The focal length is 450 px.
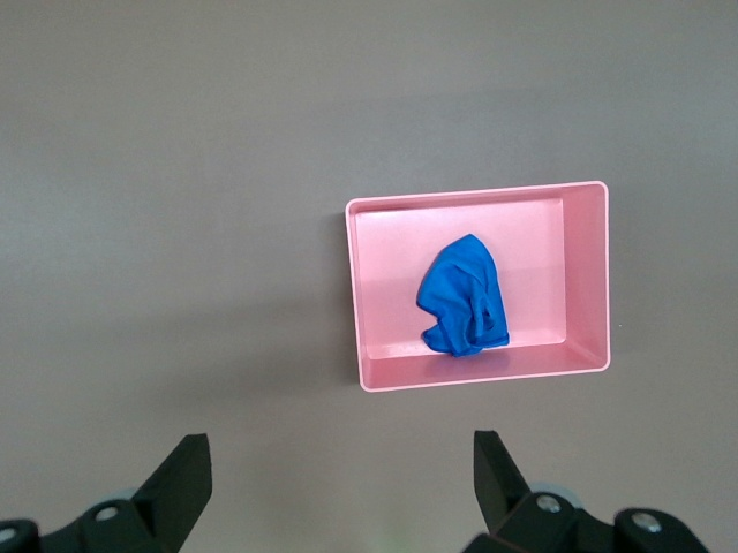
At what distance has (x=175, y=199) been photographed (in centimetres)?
62.2

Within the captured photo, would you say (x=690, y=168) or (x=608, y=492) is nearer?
(x=690, y=168)

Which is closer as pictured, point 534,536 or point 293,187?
point 534,536

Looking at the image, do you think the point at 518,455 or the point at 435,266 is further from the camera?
the point at 518,455

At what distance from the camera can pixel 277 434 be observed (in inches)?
26.45

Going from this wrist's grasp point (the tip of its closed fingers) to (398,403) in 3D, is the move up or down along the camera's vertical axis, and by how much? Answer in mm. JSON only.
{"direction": "down", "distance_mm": 129}

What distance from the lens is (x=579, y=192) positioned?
1.942 feet

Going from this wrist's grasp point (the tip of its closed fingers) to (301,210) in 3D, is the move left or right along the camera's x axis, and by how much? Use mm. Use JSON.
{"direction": "left", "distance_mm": 88}

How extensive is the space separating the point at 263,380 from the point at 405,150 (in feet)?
1.29

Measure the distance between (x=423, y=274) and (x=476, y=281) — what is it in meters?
0.08

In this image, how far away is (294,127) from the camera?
24.15 inches

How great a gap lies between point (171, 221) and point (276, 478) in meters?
0.41

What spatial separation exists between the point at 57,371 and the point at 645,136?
0.92 m

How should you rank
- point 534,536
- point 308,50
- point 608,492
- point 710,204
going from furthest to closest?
point 608,492, point 710,204, point 308,50, point 534,536

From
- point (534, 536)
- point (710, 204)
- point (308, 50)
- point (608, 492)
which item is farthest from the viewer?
point (608, 492)

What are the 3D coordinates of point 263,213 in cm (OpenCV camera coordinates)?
(-15.2, -9.1, 62.8)

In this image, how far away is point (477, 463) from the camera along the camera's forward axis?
5.71 inches

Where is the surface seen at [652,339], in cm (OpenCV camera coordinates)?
(42.4, 9.2, 66.9)

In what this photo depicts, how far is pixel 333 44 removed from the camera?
1.971 feet

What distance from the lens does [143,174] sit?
61.6cm

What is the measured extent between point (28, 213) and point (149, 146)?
197 millimetres

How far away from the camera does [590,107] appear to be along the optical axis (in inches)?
24.47

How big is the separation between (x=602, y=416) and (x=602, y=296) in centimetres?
23.0

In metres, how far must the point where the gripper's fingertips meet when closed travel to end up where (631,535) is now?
0.10

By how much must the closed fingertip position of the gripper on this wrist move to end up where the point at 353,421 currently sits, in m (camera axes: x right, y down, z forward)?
(-0.017, 0.156, 0.509)

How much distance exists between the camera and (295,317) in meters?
0.65

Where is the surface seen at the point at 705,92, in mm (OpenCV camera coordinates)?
(470, -262, 623)
